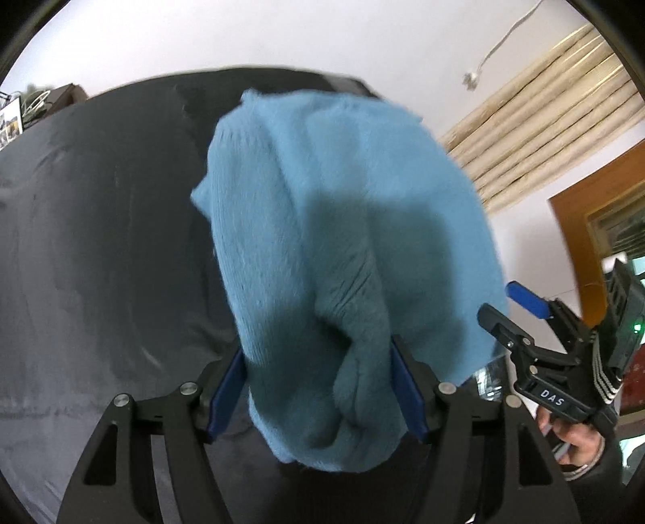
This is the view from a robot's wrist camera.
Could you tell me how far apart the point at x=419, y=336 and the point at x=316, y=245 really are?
77 millimeters

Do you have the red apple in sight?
nope

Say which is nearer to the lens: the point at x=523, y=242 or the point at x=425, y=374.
the point at x=425, y=374

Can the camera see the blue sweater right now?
yep

